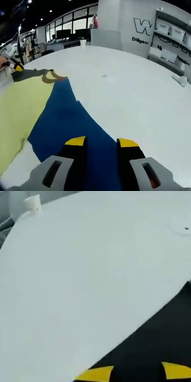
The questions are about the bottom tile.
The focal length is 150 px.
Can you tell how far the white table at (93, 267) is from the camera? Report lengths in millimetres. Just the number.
245
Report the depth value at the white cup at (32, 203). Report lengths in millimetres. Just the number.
525
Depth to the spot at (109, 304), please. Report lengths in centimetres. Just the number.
19.0
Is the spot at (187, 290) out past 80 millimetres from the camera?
yes
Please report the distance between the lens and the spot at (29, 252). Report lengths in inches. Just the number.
13.3
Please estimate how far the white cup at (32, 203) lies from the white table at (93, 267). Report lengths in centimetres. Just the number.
49.4
